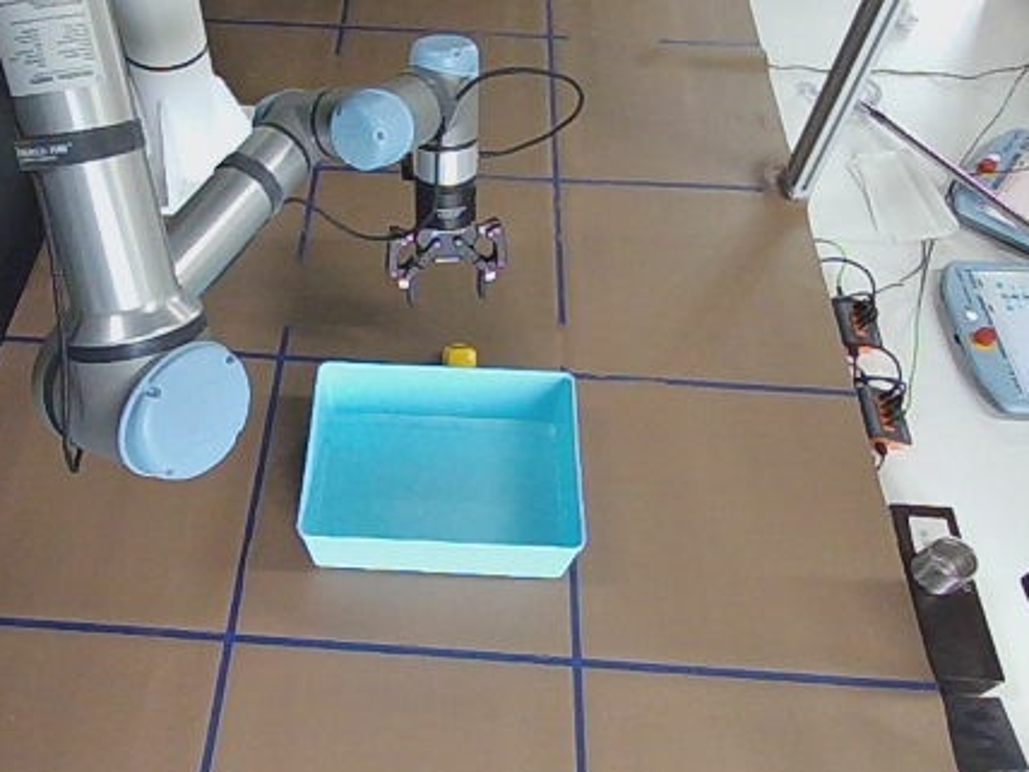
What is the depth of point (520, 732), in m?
0.962
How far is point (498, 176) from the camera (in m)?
1.473
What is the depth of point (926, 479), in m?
1.262
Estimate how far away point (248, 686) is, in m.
0.992
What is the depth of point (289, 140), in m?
0.957
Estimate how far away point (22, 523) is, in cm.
111.2
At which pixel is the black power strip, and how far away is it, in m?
(885, 424), 1.276 m
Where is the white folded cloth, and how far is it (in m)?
(890, 193), 1.592 m
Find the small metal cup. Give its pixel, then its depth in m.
(941, 566), 1.083 m
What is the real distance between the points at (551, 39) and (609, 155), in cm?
33.4
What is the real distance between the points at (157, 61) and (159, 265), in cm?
70.5
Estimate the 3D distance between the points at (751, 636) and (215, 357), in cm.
71.1
